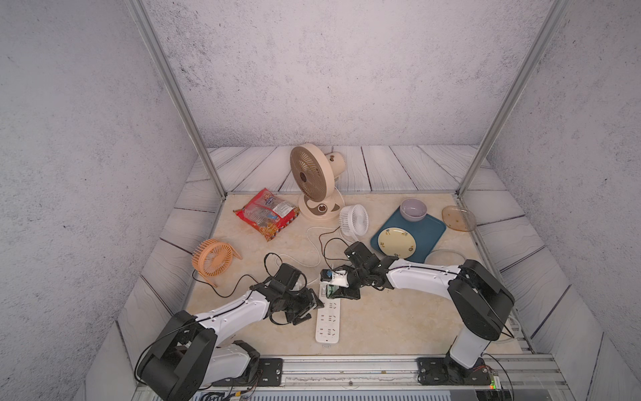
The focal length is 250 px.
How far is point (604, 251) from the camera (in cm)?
62.3
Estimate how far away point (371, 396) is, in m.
0.71
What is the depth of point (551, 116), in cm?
76.7
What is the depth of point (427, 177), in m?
1.22
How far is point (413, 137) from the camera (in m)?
1.05
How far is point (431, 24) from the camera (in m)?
0.76
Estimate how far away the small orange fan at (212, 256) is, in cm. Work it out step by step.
True size ≈ 14.8 cm
Endpoints: (200, 241), (225, 272)
Size in the image = √((225 − 200)² + (272 − 241)²) = 40 px
Distance = focal length × true size / size in the image = 250 × 14.8 / 40 = 92.5 cm
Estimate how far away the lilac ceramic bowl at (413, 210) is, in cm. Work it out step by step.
True size ≈ 12.1 cm
Endpoints: (399, 210), (427, 210)
Size in the image = 427 − 399 = 28 px
Distance = focal length × true size / size in the image = 250 × 12.1 / 28 = 108.0 cm
